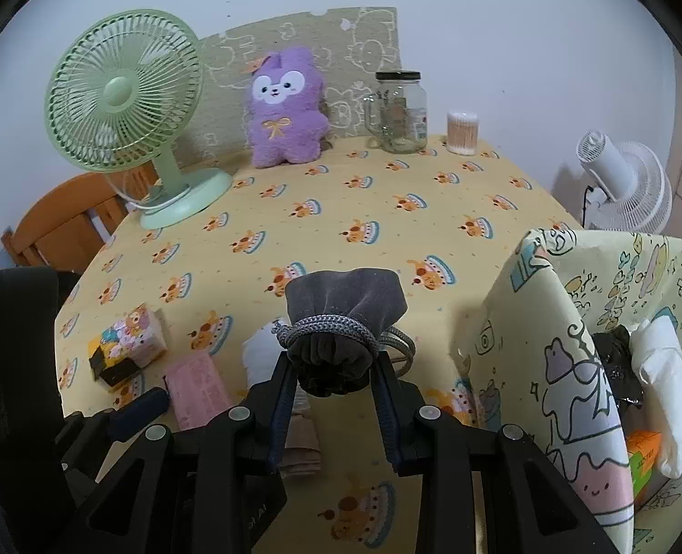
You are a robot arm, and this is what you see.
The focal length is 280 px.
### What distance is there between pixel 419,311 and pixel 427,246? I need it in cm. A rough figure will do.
8cm

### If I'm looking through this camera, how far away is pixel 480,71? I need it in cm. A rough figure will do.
40cm

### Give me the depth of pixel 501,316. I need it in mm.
101mm

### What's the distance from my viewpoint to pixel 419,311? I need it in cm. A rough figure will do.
19cm

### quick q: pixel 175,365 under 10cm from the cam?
no

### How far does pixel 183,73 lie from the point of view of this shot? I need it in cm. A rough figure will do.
23cm

